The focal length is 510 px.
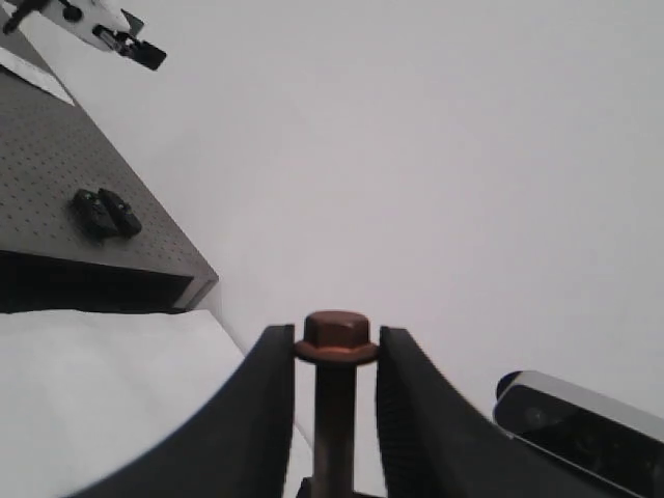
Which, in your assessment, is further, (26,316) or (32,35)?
(32,35)

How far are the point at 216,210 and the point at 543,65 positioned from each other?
561mm

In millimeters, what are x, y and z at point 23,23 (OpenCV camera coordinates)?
(-698, -459, 1165)

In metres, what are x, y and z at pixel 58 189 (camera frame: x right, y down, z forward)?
(-0.383, -0.052, 0.722)

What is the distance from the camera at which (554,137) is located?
2.270 ft

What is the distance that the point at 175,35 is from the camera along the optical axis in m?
0.983

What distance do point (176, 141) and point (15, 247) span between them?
432mm

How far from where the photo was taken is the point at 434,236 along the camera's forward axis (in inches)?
29.08

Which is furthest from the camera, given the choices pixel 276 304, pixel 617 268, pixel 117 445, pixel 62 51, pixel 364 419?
pixel 62 51

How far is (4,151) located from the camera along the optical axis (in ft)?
2.283

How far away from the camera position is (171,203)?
93.7 centimetres

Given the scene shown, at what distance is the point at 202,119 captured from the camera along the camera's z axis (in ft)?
3.060

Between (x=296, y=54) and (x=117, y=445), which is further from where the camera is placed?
(x=296, y=54)

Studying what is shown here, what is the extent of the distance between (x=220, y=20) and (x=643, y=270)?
2.601 ft

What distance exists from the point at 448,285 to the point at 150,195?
0.561m

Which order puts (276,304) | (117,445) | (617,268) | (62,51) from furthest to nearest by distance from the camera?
1. (62,51)
2. (276,304)
3. (617,268)
4. (117,445)

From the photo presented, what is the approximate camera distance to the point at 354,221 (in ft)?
2.593

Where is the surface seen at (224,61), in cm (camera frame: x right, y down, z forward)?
(-19.6, -29.9, 93.0)

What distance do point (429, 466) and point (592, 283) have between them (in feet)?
2.182

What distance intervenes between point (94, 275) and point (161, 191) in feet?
1.007

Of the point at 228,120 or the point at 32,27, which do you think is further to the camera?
the point at 32,27

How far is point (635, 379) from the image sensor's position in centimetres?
62.1

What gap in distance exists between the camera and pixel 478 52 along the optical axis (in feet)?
2.454
